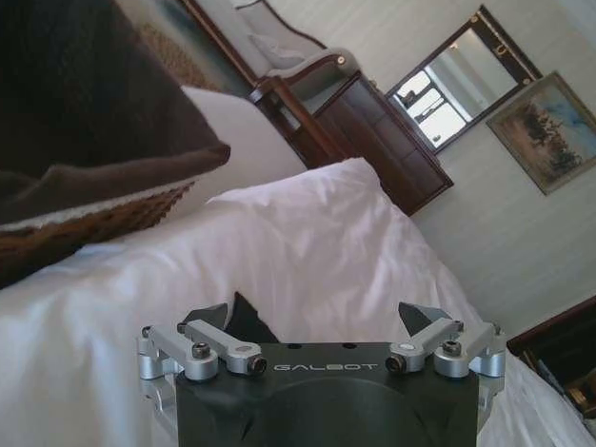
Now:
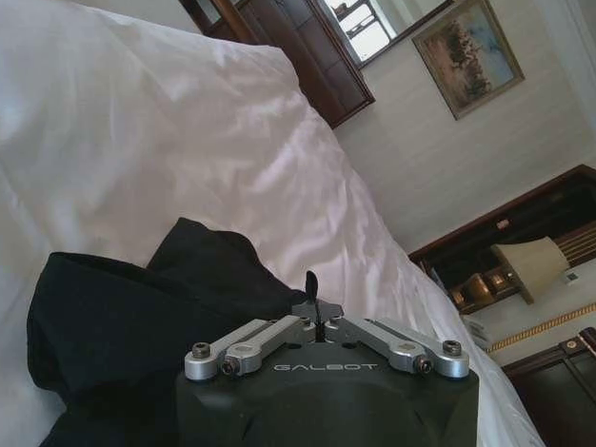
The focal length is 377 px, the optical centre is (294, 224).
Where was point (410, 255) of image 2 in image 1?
[508, 343]
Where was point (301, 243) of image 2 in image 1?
hidden
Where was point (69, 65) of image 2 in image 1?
[251, 265]
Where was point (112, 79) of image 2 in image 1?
[271, 262]
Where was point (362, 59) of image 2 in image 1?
[436, 145]
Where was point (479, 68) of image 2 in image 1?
[563, 142]
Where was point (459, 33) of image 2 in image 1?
[536, 113]
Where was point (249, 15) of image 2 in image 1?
[327, 118]
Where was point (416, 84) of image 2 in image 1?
[495, 163]
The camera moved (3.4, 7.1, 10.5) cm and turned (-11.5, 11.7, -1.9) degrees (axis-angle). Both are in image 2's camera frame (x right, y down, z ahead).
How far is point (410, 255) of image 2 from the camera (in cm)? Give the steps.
In image 1: (508, 343)
Lens distortion: small
Without the rotation = (508, 343) rotated by (11.5, -11.7, 1.9) degrees = (407, 262)
Disparity in y = 262 - 255 = 7 px, too small to triangulate
Depth ≈ 370.0 cm
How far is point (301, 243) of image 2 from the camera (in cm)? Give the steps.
In image 1: hidden, so can't triangulate
Depth ≈ 55.9 cm
